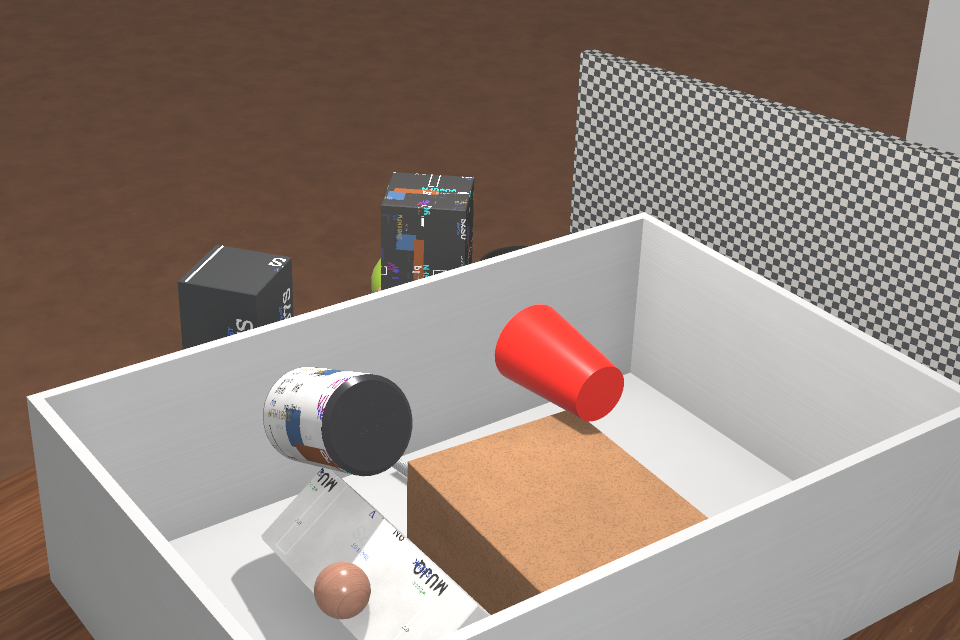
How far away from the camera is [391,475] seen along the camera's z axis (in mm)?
1366

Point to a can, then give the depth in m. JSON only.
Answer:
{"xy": [338, 420], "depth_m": 1.112}

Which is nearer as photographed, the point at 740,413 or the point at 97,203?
the point at 740,413

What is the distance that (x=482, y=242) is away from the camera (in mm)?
3337

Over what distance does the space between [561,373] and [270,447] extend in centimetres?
25.0

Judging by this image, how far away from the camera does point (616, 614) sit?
100.7 centimetres

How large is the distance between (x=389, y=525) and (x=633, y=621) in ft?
0.675

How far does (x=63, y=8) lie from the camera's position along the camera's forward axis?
4636mm

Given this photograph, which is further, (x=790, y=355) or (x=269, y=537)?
(x=790, y=355)

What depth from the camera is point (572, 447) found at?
1244 mm

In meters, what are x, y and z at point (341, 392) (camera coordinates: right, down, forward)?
(-0.099, 0.052, 1.114)

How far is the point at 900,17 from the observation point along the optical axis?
478.5cm

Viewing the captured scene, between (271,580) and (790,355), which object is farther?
(790,355)

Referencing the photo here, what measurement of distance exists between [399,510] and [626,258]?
12.99 inches

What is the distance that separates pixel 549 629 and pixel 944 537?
0.408 m

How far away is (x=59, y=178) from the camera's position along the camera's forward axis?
3566 mm

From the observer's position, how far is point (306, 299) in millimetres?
3091

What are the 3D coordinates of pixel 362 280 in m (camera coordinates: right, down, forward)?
(-0.238, -0.080, 3.169)
